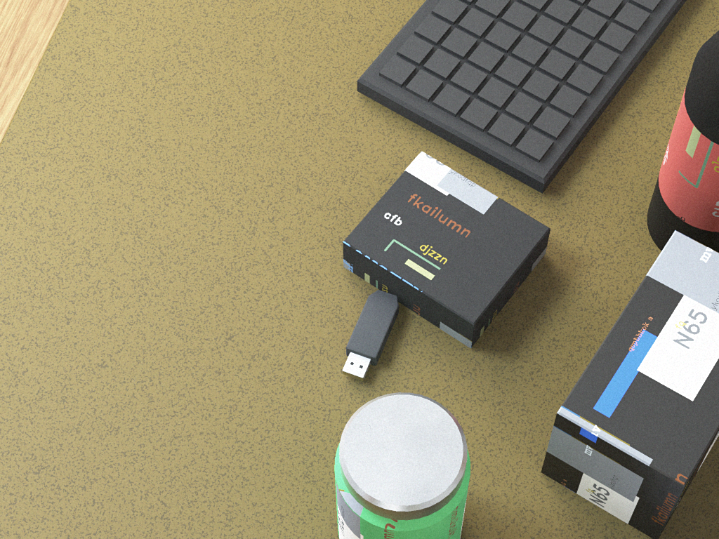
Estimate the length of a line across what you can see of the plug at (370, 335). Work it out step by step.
Physical span ≈ 1.8 cm
Opposite edges: (354, 328), (385, 341)
Span in pixels = √((385 − 354)² + (341 − 328)²) = 34 px
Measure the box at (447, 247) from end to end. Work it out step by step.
Physical span ≈ 9.0 cm
Opposite edges: (377, 202), (515, 291)
Span in pixels = √((515 − 377)² + (291 − 202)²) = 164 px
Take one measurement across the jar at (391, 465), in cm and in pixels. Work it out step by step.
Physical span ≈ 6.2 cm
Opposite edges: (335, 465), (470, 465)
Span in pixels = 470 − 335 = 135 px
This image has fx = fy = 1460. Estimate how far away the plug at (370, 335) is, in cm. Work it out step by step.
Depth = focal length × physical span ÷ span in pixels = 1460 × 1.8 ÷ 34 = 77.3 cm
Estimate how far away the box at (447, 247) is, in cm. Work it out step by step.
Depth = focal length × physical span ÷ span in pixels = 1460 × 9.0 ÷ 164 = 80.1 cm
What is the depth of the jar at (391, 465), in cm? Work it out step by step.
Depth = focal length × physical span ÷ span in pixels = 1460 × 6.2 ÷ 135 = 67.1 cm
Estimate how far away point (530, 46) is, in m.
0.876
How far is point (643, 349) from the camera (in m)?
0.709
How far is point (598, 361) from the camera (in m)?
0.706
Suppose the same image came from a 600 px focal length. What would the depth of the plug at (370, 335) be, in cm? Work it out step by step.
Depth = focal length × physical span ÷ span in pixels = 600 × 1.8 ÷ 34 = 31.8 cm
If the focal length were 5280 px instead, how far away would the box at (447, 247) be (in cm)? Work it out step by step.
Depth = focal length × physical span ÷ span in pixels = 5280 × 9.0 ÷ 164 = 289.8 cm
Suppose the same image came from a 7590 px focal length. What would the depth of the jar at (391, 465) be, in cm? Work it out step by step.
Depth = focal length × physical span ÷ span in pixels = 7590 × 6.2 ÷ 135 = 348.6 cm
